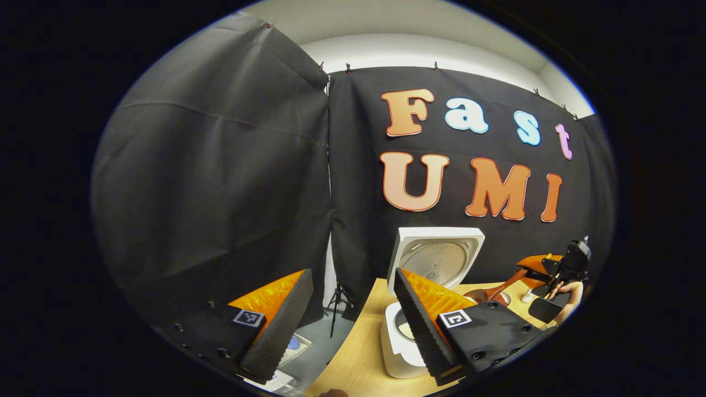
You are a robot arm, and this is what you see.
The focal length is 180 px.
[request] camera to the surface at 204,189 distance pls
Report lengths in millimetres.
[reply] 284 mm
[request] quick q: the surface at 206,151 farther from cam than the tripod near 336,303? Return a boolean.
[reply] false
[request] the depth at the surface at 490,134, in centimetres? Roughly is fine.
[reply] 59 cm
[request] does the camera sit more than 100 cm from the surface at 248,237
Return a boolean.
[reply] false
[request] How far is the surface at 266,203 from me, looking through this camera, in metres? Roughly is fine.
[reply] 0.50 m
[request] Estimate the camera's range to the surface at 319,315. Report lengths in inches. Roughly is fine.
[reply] 41 in
